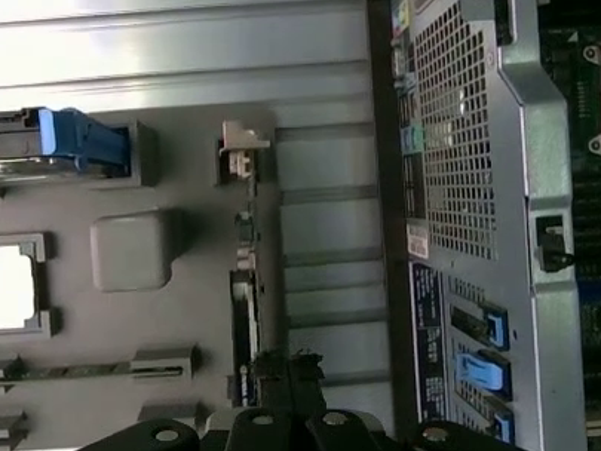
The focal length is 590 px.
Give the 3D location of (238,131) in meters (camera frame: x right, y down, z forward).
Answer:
(-0.026, -0.040, 0.242)

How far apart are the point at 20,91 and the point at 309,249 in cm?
21.0

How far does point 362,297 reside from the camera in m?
0.38

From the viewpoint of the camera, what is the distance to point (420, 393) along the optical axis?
1.219 feet

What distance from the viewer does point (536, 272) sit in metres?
0.21

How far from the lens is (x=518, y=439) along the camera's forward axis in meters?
0.23

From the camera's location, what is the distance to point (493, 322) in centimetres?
24.0

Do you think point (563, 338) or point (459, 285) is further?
point (459, 285)

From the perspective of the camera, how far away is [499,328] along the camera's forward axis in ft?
0.78

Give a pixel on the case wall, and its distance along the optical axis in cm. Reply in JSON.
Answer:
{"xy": [456, 125], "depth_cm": 27.0}

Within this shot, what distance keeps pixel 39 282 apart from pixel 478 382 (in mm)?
259

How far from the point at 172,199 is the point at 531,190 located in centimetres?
22.0

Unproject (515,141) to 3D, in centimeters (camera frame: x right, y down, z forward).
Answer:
(7.6, -3.0, 21.4)

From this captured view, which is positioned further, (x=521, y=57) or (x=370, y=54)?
(x=370, y=54)

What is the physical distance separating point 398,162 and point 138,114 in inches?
6.41

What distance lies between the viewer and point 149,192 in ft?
1.18

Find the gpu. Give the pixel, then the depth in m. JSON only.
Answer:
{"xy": [244, 275], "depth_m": 0.299}

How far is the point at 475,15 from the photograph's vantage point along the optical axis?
221 mm

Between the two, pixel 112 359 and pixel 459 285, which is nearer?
pixel 459 285
